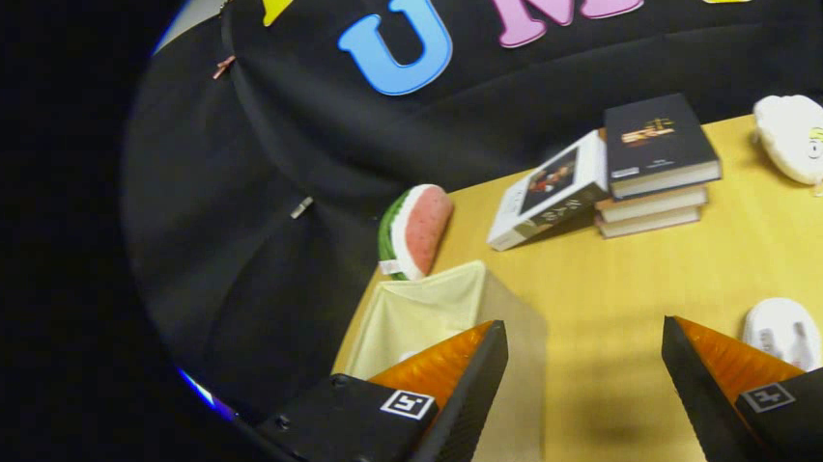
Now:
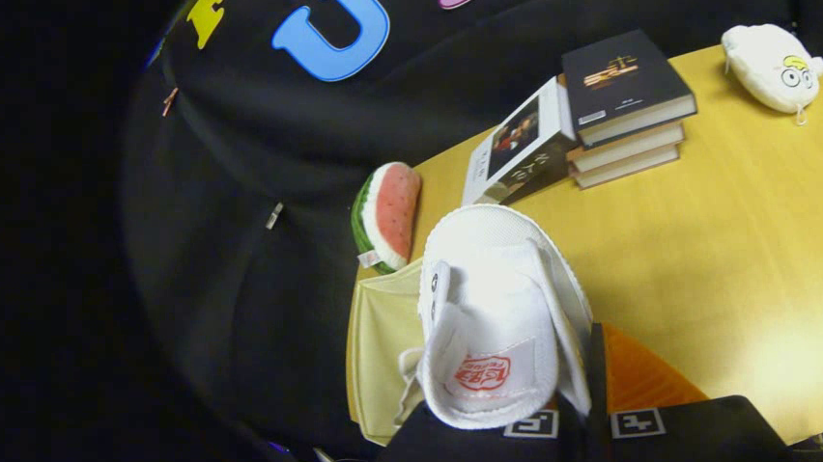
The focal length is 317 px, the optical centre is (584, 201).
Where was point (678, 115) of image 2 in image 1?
[704, 179]
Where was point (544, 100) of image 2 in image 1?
[583, 151]
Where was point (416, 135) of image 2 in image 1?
[458, 162]
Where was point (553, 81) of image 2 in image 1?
[594, 134]
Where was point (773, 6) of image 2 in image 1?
[809, 74]
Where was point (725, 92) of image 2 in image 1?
[751, 160]
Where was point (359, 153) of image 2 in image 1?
[399, 169]
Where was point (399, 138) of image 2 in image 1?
[440, 162]
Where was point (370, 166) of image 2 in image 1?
[407, 183]
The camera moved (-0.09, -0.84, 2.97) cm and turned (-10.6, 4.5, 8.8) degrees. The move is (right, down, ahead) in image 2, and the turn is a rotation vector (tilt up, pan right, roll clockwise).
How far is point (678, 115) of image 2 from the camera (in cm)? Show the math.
Match in image 1: (704, 179)
Lens distortion: too large to triangulate
Estimated depth ≈ 38.9 cm
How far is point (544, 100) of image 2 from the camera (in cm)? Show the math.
Match in image 1: (583, 151)
Lens distortion: too large to triangulate
Estimated depth ≈ 49.4 cm
